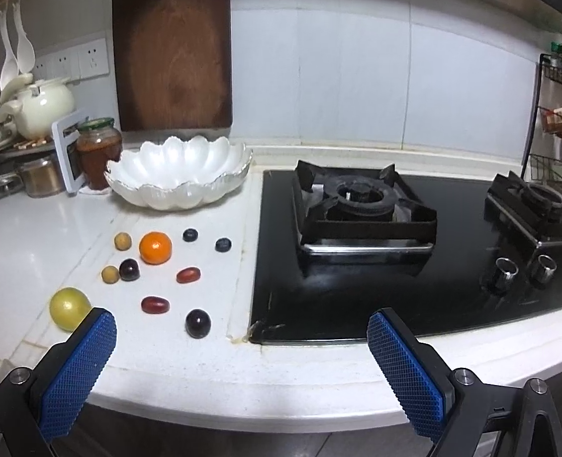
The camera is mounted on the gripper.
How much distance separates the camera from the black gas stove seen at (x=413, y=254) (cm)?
41.9

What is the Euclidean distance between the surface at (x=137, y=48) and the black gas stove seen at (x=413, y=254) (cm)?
66.9

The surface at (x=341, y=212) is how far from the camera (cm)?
44.7

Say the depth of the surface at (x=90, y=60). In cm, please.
55.8

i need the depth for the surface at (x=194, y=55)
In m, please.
0.558

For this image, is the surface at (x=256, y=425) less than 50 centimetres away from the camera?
yes

